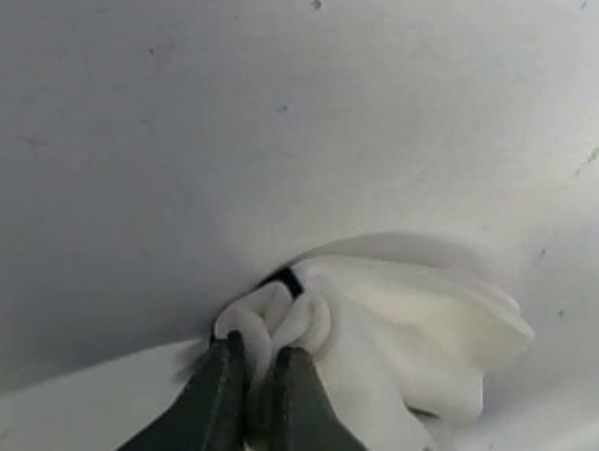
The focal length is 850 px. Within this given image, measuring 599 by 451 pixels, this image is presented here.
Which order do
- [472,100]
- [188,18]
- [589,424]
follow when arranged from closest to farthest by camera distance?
[188,18]
[472,100]
[589,424]

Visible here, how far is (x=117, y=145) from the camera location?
0.387ft

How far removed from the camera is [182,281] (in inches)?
5.65

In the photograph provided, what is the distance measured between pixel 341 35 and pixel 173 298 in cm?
5.3

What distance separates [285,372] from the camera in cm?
12.7

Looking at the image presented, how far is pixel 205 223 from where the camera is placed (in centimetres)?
13.8

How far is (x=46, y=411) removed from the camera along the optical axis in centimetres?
14.6

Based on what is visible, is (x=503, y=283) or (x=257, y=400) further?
(x=503, y=283)

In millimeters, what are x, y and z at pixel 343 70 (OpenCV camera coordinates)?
(7, -24, 132)

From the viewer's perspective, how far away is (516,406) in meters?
0.270

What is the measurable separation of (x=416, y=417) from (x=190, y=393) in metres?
0.087

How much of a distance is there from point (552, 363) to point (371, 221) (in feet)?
0.420

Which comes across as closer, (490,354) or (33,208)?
(33,208)

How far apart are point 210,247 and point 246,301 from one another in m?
0.017

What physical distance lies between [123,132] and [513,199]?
0.099 m

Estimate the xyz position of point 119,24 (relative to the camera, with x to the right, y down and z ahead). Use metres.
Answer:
(-0.022, -0.025, 0.106)

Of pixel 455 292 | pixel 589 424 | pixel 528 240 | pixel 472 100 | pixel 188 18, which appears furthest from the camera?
pixel 589 424

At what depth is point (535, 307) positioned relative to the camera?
228mm

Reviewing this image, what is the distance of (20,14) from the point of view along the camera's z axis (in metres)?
0.098

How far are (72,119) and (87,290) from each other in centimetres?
3.3

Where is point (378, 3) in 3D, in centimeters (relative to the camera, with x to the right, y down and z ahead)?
(1.2, -3.3, 12.7)

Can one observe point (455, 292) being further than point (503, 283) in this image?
No

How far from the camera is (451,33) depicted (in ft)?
0.460
